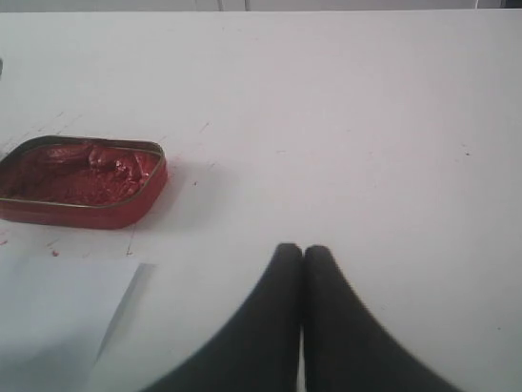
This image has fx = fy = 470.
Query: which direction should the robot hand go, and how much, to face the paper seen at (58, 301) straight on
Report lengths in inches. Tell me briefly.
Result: Approximately 6 inches to the left and 5 inches down.
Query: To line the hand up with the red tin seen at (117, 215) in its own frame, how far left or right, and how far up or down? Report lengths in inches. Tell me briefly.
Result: Shift 5 inches to the left and 4 inches down.
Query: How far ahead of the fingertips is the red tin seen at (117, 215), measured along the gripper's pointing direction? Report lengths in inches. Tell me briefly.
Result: Approximately 8 inches.
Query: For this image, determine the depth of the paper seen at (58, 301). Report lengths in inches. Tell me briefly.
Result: 12 inches, roughly.
